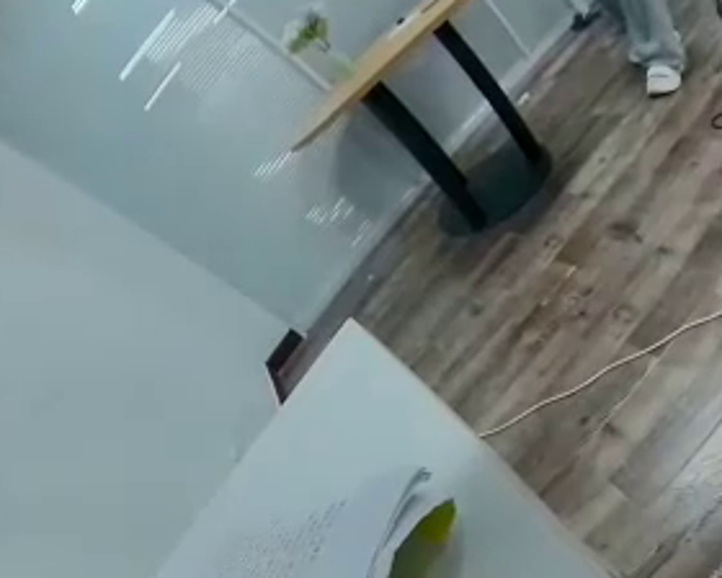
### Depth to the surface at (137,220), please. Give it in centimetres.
roughly 189.8 cm

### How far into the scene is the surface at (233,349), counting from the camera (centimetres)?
roughly 210.5 cm

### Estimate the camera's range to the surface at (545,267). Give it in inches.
roughly 52.6 in

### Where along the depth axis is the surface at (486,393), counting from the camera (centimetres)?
roughly 117.1 cm

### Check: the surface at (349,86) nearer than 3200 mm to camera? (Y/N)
Y

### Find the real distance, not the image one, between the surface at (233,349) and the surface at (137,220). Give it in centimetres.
roughly 85.3 cm

